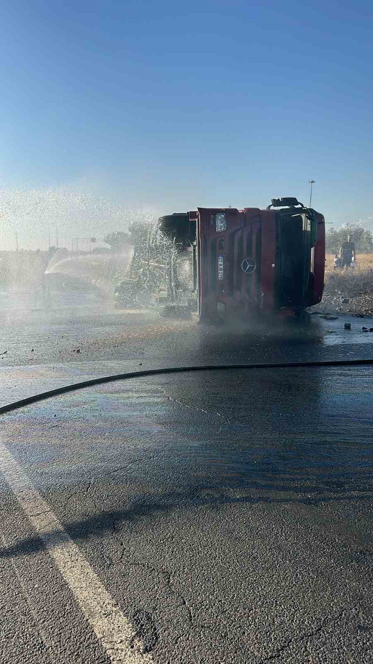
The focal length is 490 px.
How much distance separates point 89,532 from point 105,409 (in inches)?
103

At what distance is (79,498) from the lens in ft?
10.7

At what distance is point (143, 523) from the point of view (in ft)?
9.58

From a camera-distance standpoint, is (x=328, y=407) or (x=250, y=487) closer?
(x=250, y=487)

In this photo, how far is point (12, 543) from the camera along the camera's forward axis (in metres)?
2.72

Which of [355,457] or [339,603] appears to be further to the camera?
[355,457]

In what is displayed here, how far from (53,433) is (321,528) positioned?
106 inches

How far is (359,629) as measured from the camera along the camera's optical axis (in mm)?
2064

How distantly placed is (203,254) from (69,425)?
25.3ft

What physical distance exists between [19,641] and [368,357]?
7309mm

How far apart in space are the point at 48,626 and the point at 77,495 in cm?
123

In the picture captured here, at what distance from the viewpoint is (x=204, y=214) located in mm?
11758

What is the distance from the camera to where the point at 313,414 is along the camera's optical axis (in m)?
5.12

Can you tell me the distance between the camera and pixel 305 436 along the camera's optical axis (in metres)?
4.46

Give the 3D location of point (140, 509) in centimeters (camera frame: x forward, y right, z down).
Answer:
(309, -29, 111)

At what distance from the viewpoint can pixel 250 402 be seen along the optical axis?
18.5 ft

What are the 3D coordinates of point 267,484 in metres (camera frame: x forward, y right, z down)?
(3.41, 0.56, 1.06)

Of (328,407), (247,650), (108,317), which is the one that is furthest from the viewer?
(108,317)

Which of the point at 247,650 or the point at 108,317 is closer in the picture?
the point at 247,650

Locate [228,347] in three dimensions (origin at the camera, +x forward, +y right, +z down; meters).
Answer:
(9.46, 0.80, 0.29)

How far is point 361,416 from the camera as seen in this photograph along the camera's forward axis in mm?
5066

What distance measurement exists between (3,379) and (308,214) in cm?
831

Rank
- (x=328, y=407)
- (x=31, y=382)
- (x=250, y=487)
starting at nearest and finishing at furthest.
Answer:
(x=250, y=487) → (x=328, y=407) → (x=31, y=382)
